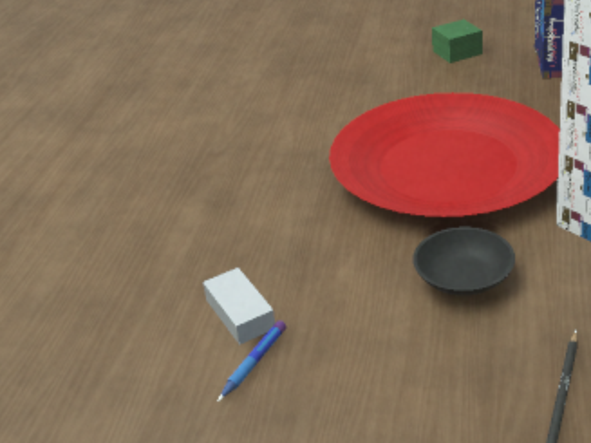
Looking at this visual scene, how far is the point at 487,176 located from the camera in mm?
888

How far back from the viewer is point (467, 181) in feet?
2.900

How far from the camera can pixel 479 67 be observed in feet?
3.575

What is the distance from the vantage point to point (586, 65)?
27.78 inches

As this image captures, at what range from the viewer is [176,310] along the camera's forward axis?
0.788 metres

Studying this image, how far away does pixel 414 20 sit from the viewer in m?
1.224

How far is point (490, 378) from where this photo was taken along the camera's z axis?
67.8cm
